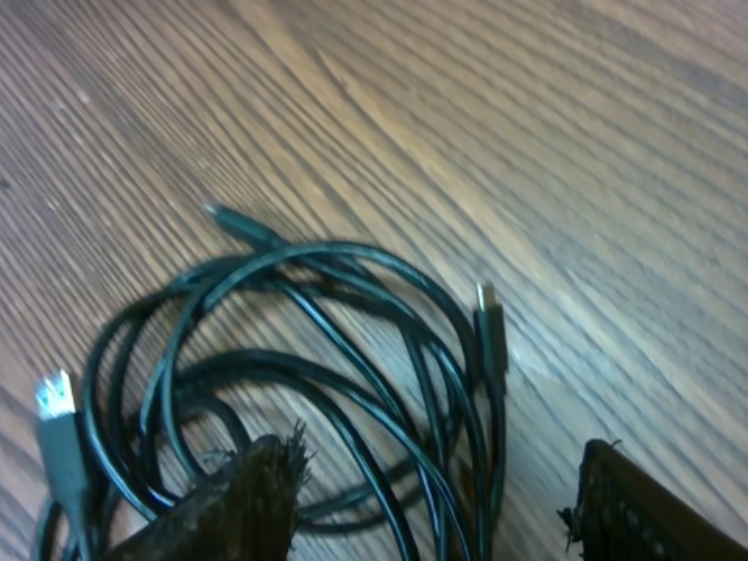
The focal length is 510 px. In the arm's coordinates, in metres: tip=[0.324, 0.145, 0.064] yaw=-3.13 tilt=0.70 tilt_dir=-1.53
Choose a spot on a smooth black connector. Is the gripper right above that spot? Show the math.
Smooth black connector: pixel (67, 460)
Going straight down, the gripper lands at: (448, 444)
Offset right in the image ≈ -0.123 m
Offset up in the image ≈ -0.007 m
Image right, in the arm's axes = (cos(yaw), sin(yaw)) = (cos(-3.13), sin(-3.13)) = (-1.000, -0.012)
Image up, in the arm's axes = (-sin(yaw), cos(yaw)) = (0.012, -1.000)
Move = offset right × image right + offset up × image up = -0.123 × (-1.000, -0.012) + (-0.007) × (0.012, -1.000) = (0.123, 0.008) m
Target = tip + move = (0.324, 0.145) + (0.123, 0.008) = (0.447, 0.153) m
Distance to move = √(0.123² + 0.008²) = 0.123 m
Lined up (within 0.02 m)? 0.123 ≥ 0.02, so no
